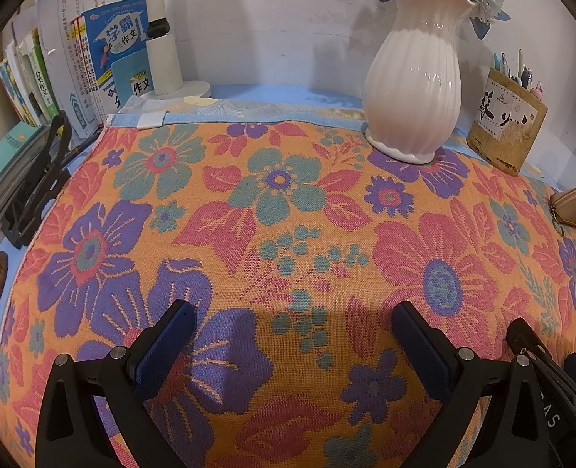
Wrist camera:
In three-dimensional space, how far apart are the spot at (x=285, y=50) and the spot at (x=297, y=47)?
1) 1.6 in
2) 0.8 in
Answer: 2
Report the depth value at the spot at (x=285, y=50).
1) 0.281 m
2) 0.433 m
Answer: 1
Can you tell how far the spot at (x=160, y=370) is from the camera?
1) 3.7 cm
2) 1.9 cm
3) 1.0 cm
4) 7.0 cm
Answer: 4
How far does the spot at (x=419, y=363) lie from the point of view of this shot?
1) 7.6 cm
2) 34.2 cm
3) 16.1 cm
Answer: 1
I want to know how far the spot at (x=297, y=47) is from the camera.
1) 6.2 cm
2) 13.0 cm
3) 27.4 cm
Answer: 3
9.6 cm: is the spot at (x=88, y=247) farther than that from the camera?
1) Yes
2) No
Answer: 1
